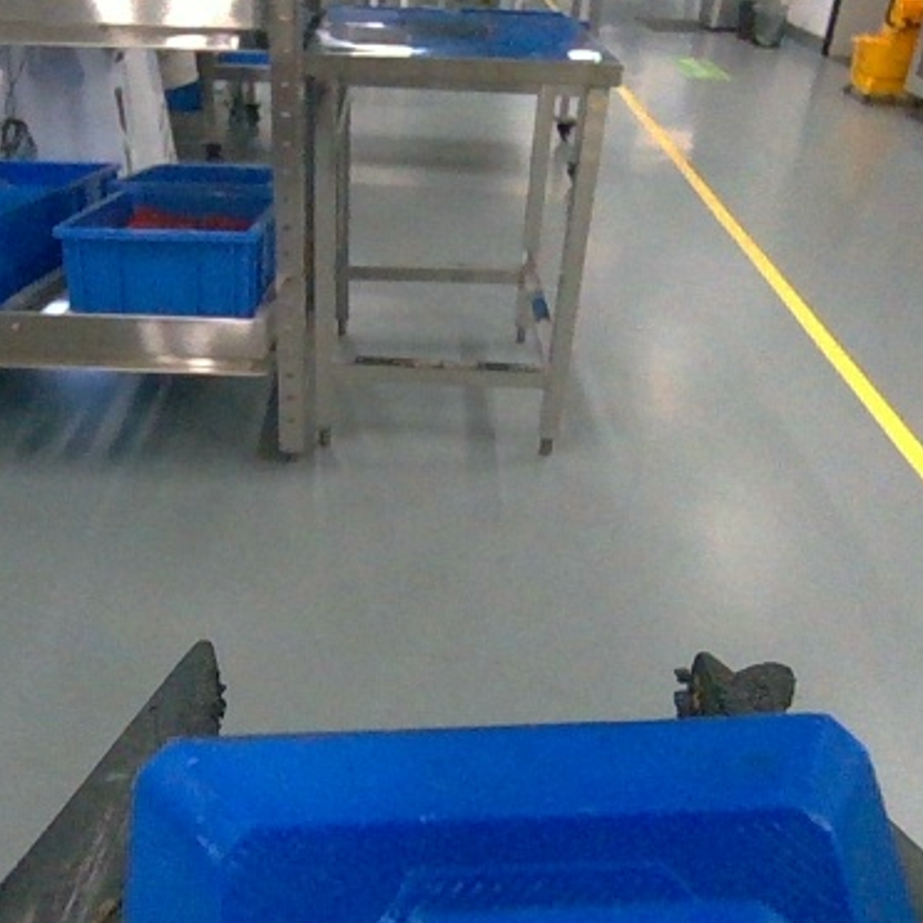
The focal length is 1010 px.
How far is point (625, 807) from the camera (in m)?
0.061
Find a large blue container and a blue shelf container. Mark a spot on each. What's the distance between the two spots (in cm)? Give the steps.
Large blue container: at (672, 879), depth: about 6.1 cm
Blue shelf container: at (125, 269), depth: about 176.9 cm
Offset across the image: about 59.4 cm
Depth offset = 176.9 - 6.1 = 170.8 cm
Distance = sqrt(offset across the image^2 + depth offset^2) = sqrt(59.4^2 + 170.8^2) = 180.8 cm
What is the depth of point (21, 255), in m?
1.967
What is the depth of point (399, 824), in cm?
6.0
